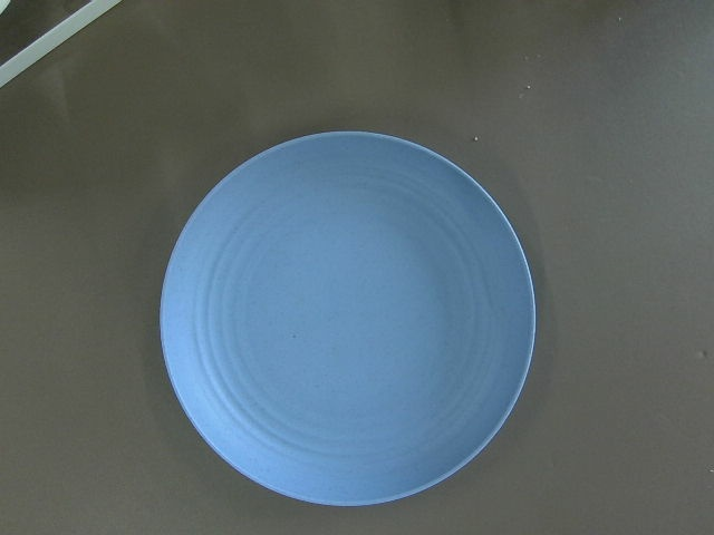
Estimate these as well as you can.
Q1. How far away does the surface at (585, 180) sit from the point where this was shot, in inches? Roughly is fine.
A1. 13 inches

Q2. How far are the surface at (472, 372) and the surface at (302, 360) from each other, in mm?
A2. 109 millimetres

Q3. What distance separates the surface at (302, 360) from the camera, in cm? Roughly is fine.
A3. 33 centimetres

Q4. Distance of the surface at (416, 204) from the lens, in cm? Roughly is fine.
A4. 33 centimetres

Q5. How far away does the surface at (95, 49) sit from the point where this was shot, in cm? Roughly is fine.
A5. 34 centimetres

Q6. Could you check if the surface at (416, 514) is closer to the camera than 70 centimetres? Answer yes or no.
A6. yes

